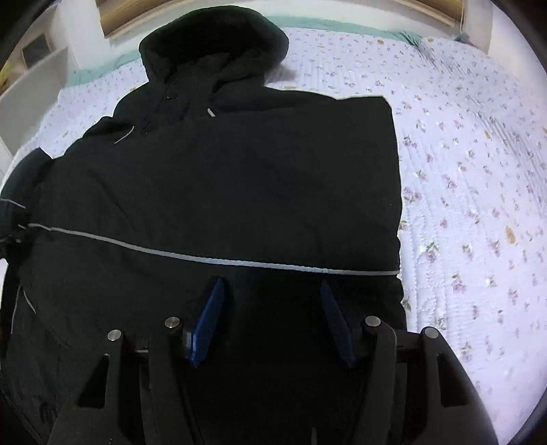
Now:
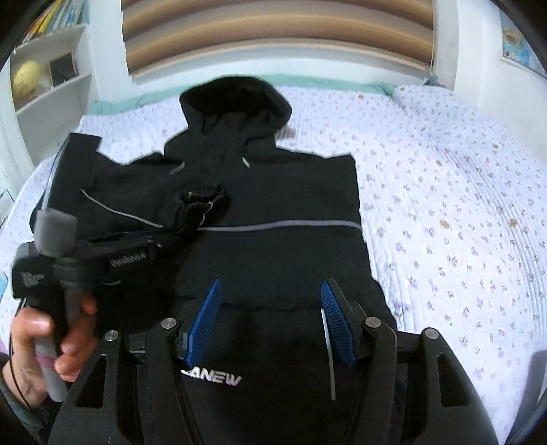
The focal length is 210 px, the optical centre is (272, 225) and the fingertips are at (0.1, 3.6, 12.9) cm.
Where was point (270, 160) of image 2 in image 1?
[254, 103]
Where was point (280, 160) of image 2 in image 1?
[272, 102]
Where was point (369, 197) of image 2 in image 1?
[412, 175]
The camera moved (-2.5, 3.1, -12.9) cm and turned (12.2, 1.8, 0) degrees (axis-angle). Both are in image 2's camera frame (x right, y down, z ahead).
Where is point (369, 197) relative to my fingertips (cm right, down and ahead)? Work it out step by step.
In image 1: (412, 175)
Lens distortion: too large to triangulate
Depth ≈ 29.6 cm
Right of the camera ≈ 14.9 cm
Down from the camera ≈ -4.3 cm
From the fingertips = (right, down, depth) − fingertips = (14.9, -4.3, 29.6) − (0.1, 3.6, 12.9) = (14.8, -7.9, 16.7) cm
Would the fingertips close on that exact spot? no
